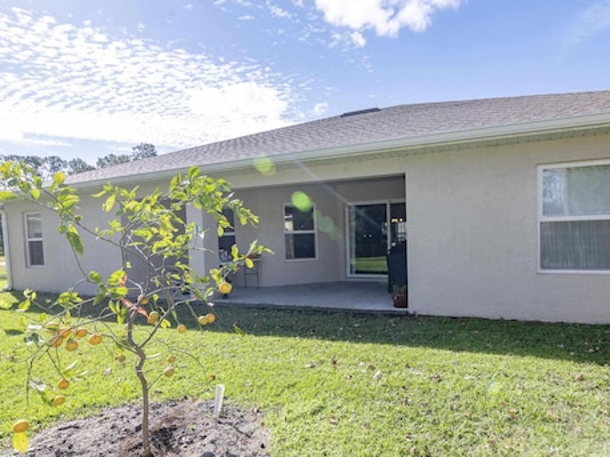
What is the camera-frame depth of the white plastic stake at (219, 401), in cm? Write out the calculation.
Opposite edges: (220, 383), (216, 418)
Physical size across the view: about 27.1 cm
Size in the image = sqrt((220 - 216)^2 + (418 - 383)^2) = 35 px
Focal length: about 410 px
Depth = focal length * physical size / size in the image = 410 * 27.1 / 35 = 317.5 cm
